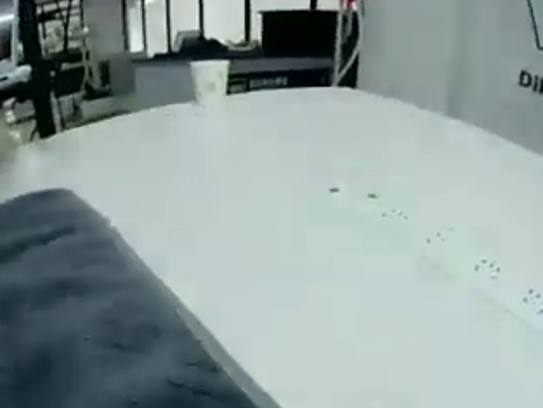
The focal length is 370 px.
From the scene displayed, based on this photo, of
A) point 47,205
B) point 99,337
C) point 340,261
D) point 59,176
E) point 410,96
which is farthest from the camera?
point 410,96

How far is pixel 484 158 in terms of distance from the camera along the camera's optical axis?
49.6 centimetres

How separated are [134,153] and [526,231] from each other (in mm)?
431

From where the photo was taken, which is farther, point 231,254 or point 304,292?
point 231,254

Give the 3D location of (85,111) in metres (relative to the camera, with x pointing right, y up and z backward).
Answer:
(-2.119, 1.203, -3.877)

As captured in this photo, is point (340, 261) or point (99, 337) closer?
point (99, 337)

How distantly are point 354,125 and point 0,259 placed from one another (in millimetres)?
504

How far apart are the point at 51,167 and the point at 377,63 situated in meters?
2.50

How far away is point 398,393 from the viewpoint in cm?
13.6

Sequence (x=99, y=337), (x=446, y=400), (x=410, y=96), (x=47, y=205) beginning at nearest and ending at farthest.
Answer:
(x=446, y=400) → (x=99, y=337) → (x=47, y=205) → (x=410, y=96)

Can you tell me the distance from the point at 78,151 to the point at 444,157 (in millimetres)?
488

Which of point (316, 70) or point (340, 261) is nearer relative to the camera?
point (340, 261)

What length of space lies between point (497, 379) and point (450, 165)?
340 millimetres

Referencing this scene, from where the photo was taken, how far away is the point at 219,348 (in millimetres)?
154

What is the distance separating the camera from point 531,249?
262mm

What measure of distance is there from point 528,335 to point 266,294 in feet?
0.53

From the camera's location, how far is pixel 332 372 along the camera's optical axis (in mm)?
146

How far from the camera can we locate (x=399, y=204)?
0.31 meters

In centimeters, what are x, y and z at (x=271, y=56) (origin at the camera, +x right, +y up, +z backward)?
(1.6, 103.7, -241.5)

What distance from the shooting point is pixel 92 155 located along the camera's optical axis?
0.43m

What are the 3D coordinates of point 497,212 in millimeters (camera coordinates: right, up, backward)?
(223, 5, -317)

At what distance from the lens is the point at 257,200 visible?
0.30 metres

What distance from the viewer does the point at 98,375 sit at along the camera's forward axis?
132mm
